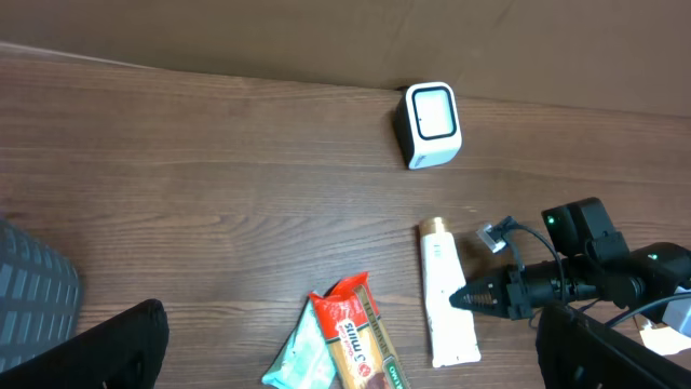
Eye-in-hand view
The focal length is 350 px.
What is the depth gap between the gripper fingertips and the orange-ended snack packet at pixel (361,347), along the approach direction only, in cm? 26.4 centimeters
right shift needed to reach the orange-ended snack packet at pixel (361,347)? yes
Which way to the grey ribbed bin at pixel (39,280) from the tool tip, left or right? left
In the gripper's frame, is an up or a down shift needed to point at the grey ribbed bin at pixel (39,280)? down
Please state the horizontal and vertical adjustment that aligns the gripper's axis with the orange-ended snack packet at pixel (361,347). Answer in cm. right 1.8 centimeters and down 32.0 centimeters
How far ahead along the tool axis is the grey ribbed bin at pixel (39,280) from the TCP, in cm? 19.9 centimeters
